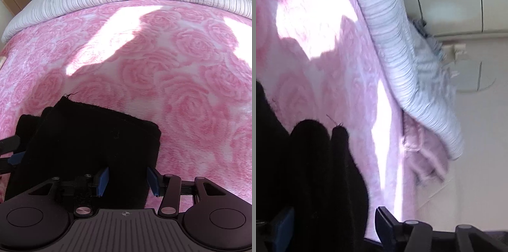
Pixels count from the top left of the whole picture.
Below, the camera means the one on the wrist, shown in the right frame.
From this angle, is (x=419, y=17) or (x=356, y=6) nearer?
(x=356, y=6)

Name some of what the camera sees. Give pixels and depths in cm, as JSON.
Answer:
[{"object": "striped quilt", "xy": [391, 32], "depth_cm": 69.4}]

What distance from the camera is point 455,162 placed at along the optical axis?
1.492 metres

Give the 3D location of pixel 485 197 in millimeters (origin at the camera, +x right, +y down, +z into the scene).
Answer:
(714, 451, 1493)

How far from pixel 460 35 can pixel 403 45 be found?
6.187 feet

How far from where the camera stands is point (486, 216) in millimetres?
1422

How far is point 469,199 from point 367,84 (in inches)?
48.90

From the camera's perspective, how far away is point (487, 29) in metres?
2.263

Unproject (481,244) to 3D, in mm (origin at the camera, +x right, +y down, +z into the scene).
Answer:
(40, 44, 81)

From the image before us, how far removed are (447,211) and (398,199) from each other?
0.610 metres

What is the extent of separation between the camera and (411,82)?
0.880m

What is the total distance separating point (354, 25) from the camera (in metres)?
0.547

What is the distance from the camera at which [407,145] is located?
3.528 feet

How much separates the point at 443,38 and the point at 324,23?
2250 millimetres

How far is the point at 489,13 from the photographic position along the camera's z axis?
2.095 meters

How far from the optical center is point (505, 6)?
78.66 inches

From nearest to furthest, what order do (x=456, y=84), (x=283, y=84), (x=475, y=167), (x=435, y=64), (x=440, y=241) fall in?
(x=440, y=241)
(x=283, y=84)
(x=435, y=64)
(x=475, y=167)
(x=456, y=84)

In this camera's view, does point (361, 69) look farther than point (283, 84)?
Yes
